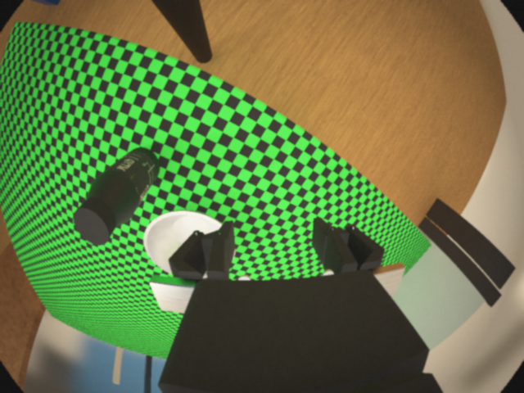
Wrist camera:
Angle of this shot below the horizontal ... 58°
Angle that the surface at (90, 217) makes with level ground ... 0°
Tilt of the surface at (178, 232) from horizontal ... 1°
